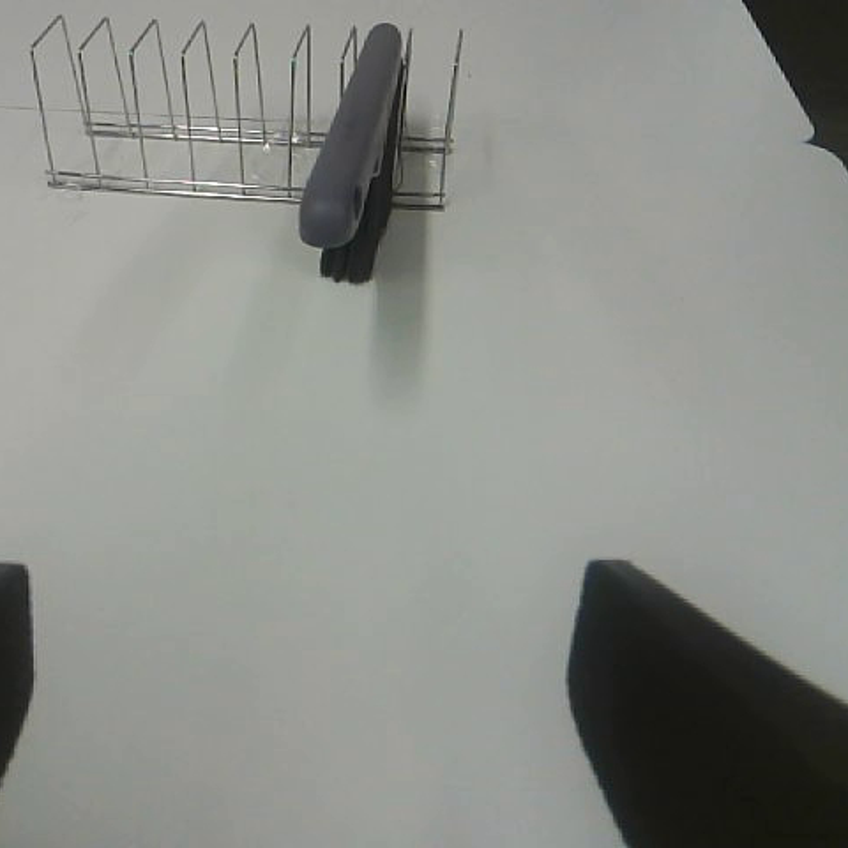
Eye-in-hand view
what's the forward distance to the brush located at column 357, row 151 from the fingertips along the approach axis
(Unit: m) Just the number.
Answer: 0.360
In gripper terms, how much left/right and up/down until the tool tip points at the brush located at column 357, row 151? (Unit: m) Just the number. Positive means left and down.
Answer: (-0.035, -0.027)
